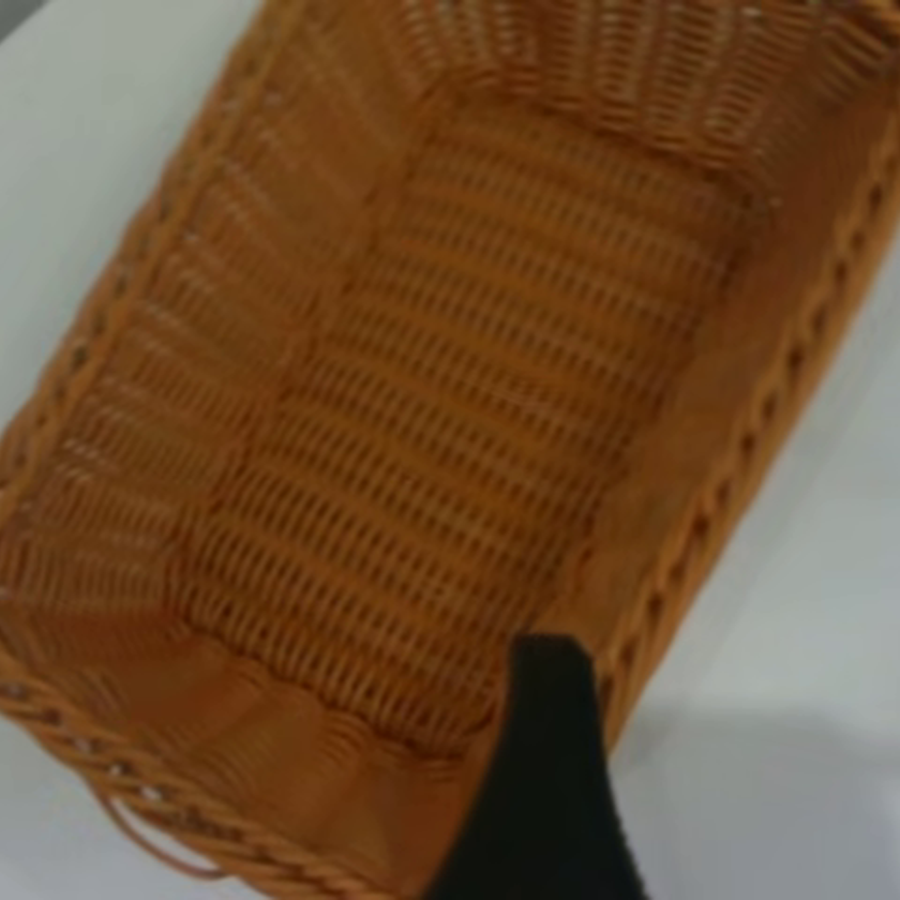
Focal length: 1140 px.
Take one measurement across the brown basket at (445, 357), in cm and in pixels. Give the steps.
Physical size: about 20.3 cm
Edge pixels: (154, 195), (732, 526)
Apparent size = sqrt((732 - 154)^2 + (526 - 195)^2) = 666 px
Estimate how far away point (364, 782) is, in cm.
35.0
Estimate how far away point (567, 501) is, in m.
0.390
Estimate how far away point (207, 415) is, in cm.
40.3
